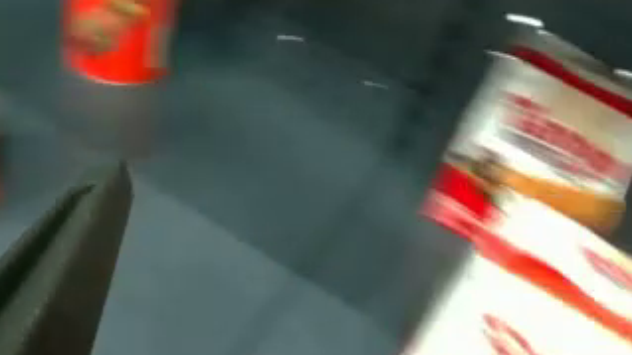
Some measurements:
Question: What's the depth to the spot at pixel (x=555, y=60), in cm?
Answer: Somewhere near 42.2 centimetres.

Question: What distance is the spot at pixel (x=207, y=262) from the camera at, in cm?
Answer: 36.7 centimetres, roughly.

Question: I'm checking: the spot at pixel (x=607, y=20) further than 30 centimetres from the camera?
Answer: yes

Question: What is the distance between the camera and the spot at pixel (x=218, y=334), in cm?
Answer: Approximately 33.7 centimetres.

